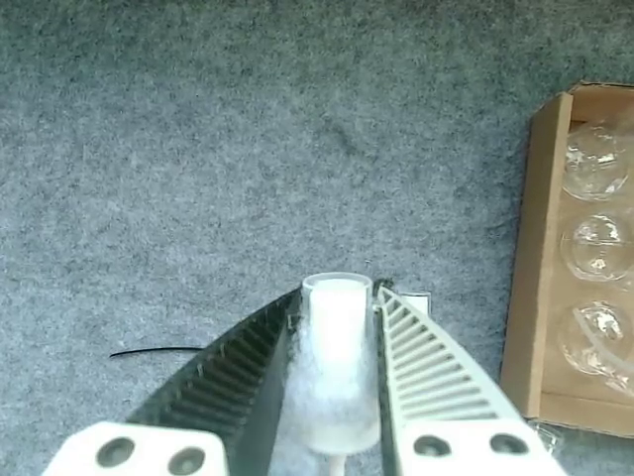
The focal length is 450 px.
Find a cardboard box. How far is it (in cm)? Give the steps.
Location: (541, 248)
Opposite edges: (567, 91), (567, 426)
Apparent size = 426 − 91 = 335 px
True size ≈ 15.3 cm
Depth = focal length × true size ÷ apparent size = 450 × 15.3 ÷ 335 = 20.6 cm
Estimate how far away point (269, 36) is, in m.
0.254
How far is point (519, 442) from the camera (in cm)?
7.5
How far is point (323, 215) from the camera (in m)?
0.254
